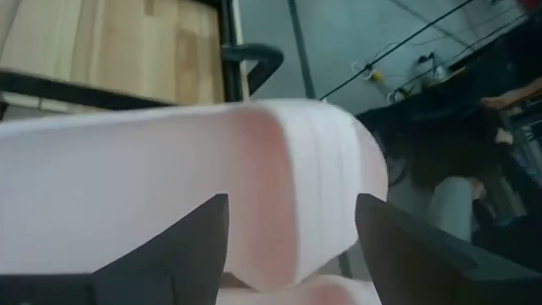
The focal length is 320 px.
[request] Taking depth into account, what's the distance between the spot at pixel (370, 123) and the broad pink strap at pixel (279, 187)?
[reply] Around 2.10 metres
[request] What depth would a depth sensor at the camera report for the broad pink strap at pixel (279, 187)?
[reply] Around 0.16 metres
[request] Distance of the spot at pixel (430, 72) from the lens?
[reply] Around 2.79 metres
[request] quick q: the spot at pixel (143, 40) under 1 metre from the cam?
[reply] Yes
[request] Let me know the depth of the spot at pixel (428, 60).
[reply] Around 2.98 metres
[request] What's the straight distance from the spot at pixel (428, 60) over to the spot at pixel (104, 55)?
[reply] Around 3.21 metres
